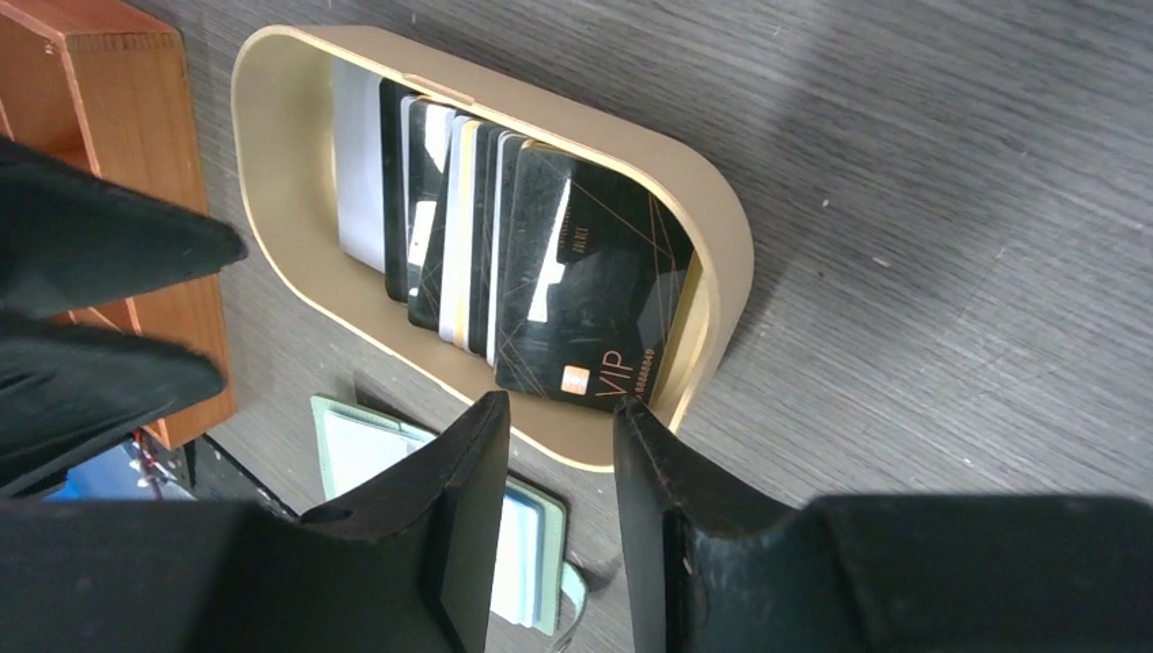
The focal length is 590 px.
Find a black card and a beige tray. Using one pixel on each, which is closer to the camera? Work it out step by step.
Black card: pixel (598, 257), depth: about 17.4 cm
Beige tray: pixel (282, 74), depth: about 20.7 cm
Compare the depths: 17.4 < 20.7
Closer to the camera: black card
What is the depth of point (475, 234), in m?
0.195
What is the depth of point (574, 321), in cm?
18.7
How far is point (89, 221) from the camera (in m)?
0.176
